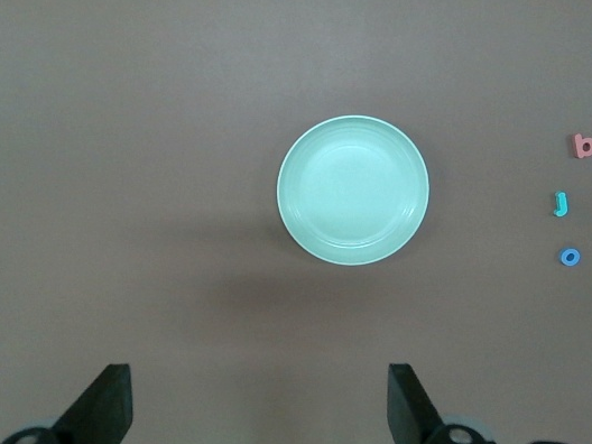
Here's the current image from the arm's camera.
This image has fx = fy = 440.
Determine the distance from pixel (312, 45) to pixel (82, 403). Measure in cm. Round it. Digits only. 52
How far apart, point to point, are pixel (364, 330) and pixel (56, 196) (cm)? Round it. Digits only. 48
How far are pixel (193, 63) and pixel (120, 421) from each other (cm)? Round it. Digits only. 50
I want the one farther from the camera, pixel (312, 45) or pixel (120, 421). pixel (312, 45)
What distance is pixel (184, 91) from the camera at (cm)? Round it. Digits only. 56
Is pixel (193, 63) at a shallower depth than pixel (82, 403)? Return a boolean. false
